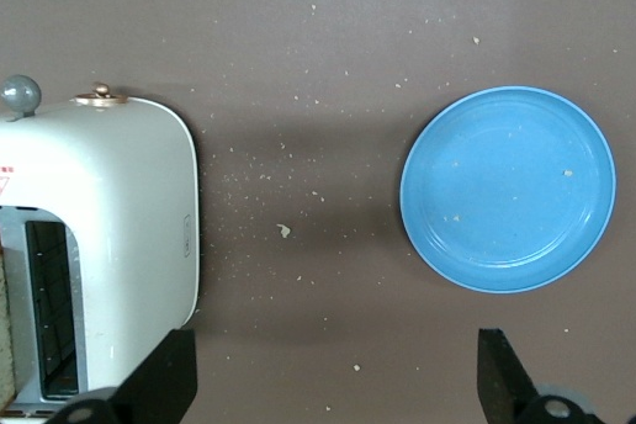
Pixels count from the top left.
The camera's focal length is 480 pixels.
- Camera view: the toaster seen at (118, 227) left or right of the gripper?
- Going by the photo, left.
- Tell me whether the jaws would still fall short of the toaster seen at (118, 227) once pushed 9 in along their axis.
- No.
